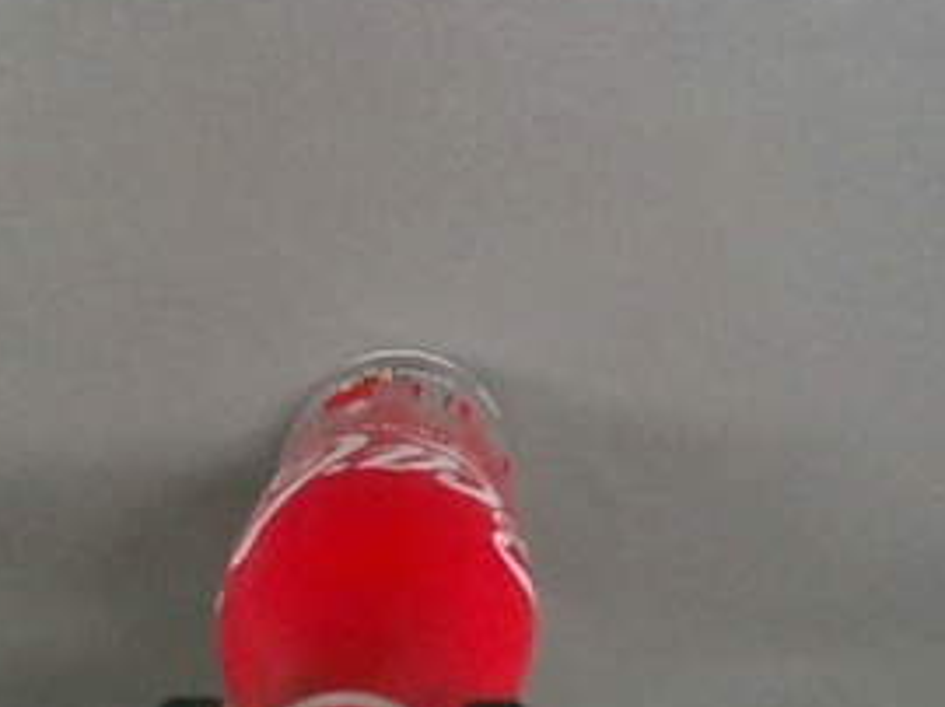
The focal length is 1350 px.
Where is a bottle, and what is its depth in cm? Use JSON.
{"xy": [372, 617], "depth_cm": 17.8}
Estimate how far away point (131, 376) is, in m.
0.321
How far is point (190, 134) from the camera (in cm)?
31.2
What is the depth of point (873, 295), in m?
0.318
